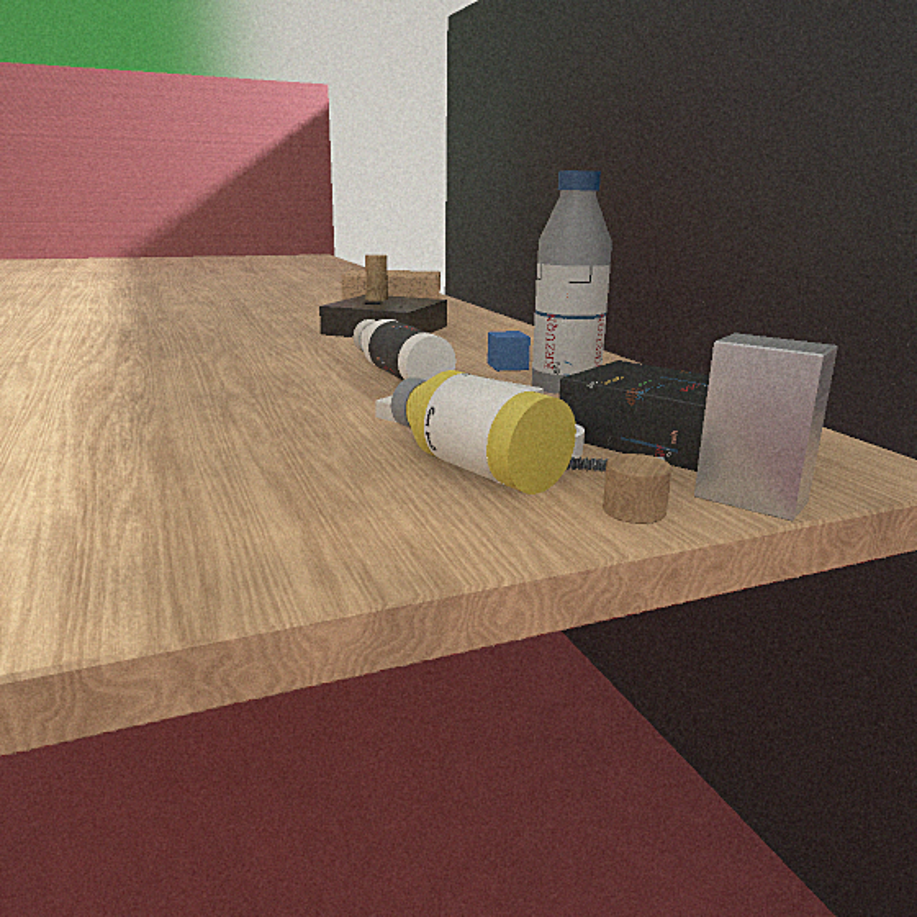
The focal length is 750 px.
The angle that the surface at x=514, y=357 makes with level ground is 90°.
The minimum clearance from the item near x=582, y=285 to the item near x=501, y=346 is 32 mm.
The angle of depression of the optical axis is 20°.
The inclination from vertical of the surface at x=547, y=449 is 0°.
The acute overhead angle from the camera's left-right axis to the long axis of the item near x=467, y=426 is 48°.
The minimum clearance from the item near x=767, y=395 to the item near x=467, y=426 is 62 mm.
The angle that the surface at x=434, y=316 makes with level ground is 90°.
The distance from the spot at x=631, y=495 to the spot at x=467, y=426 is 88 mm.
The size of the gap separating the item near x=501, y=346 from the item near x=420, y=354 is 58 mm.
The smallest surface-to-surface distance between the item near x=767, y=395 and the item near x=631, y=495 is 24 mm.
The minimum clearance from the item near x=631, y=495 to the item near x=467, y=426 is 30 mm.
